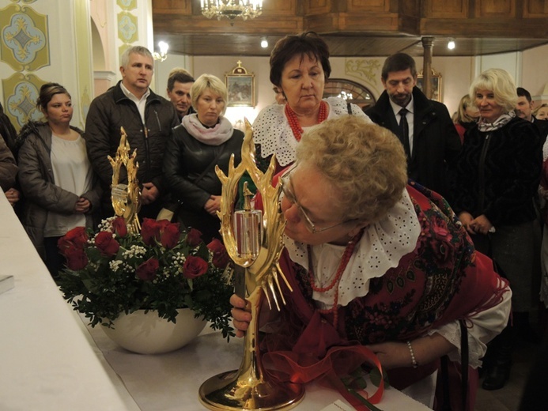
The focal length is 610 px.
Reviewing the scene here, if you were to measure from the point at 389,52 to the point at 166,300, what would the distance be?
12.4 m

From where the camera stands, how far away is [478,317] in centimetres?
166

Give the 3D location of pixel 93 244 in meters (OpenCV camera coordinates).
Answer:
(-0.46, 0.10, 1.56)

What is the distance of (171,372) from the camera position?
1.46 metres

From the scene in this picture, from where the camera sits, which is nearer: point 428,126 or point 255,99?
point 428,126

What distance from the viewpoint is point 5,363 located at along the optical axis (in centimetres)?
78

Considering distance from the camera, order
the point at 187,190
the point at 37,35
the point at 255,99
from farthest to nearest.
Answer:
1. the point at 255,99
2. the point at 37,35
3. the point at 187,190

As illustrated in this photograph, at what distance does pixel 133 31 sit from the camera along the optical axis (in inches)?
284

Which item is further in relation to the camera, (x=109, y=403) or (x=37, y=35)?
(x=37, y=35)

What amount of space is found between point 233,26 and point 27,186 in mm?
7536

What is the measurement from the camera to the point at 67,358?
2.60ft

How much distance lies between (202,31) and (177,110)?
20.8ft

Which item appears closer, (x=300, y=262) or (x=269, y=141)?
(x=300, y=262)

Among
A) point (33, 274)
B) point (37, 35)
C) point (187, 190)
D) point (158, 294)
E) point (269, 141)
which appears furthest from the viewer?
point (37, 35)

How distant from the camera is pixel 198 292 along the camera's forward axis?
4.88ft

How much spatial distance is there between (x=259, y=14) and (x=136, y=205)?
813 centimetres

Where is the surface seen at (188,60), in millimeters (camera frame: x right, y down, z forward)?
(-1868, -3174, 13297)

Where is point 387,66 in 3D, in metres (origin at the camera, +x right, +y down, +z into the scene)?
(0.68, -0.84, 3.68)

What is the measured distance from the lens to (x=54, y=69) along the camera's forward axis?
13.9 ft

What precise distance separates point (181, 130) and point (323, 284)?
83.2 inches

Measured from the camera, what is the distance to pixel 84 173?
3.69m

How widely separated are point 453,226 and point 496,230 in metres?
1.94

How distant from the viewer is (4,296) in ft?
3.45
